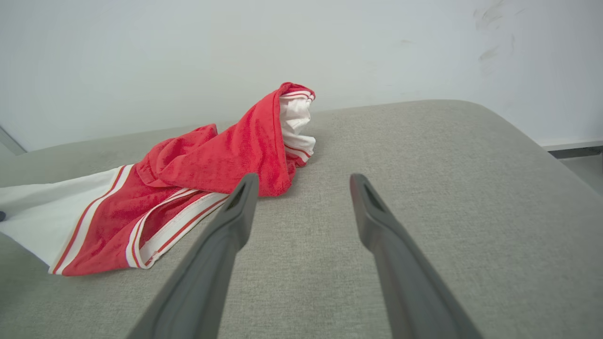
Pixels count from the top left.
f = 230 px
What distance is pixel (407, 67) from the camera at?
549 millimetres.
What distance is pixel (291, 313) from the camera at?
184 millimetres.
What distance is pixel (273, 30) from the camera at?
503 millimetres.
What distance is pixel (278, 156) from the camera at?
249 millimetres.
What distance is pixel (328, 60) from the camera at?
541 millimetres.
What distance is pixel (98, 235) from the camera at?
233 millimetres.
